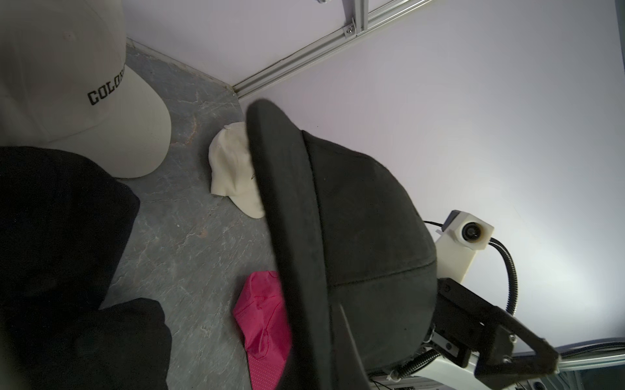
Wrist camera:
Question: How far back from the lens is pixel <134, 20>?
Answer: about 13.4 in

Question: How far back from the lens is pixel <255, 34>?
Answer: about 19.1 in

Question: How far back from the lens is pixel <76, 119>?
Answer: about 9.3 in

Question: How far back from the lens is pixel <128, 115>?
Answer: about 12.1 in

